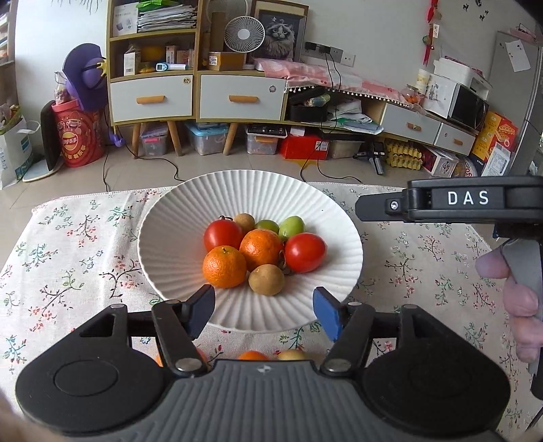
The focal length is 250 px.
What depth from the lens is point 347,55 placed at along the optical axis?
109.5 centimetres

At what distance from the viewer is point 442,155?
1288mm

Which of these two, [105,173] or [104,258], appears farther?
[105,173]

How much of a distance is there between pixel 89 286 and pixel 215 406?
227 mm

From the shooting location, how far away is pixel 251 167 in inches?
42.51

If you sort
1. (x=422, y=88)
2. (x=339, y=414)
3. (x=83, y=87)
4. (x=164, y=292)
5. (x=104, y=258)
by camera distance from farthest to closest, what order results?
(x=422, y=88), (x=83, y=87), (x=104, y=258), (x=164, y=292), (x=339, y=414)

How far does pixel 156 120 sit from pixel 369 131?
0.980 meters

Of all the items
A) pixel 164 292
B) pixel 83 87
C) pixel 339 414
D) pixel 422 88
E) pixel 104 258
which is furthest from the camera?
pixel 422 88

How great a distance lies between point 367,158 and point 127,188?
3.958 feet

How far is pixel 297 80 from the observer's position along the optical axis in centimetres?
92.6

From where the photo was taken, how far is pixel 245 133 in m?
1.151

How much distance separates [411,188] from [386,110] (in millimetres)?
1241

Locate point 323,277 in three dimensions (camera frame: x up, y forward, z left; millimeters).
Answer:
(-39, 214, -52)

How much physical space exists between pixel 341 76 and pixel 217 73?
0.570 meters

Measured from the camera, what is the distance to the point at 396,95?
105.4cm

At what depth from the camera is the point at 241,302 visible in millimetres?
193

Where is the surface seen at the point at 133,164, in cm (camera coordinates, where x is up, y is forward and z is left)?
(31.0, 101.2, 59.2)

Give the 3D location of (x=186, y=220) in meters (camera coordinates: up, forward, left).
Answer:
(0.013, 0.253, 0.080)

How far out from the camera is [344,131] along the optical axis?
1.130 meters

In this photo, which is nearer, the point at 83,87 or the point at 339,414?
the point at 339,414

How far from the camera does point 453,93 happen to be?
1004 mm

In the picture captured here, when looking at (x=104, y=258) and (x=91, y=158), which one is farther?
(x=91, y=158)

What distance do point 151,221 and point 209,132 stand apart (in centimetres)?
95.4
